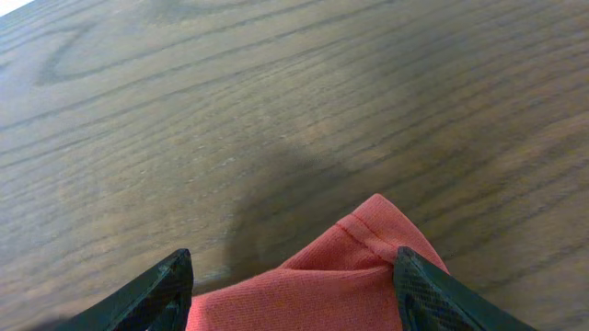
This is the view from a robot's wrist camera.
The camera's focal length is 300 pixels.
> how far to strafe and how far to raise or lower to aim at the red cloth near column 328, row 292
0.013 metres right and 0.011 metres down
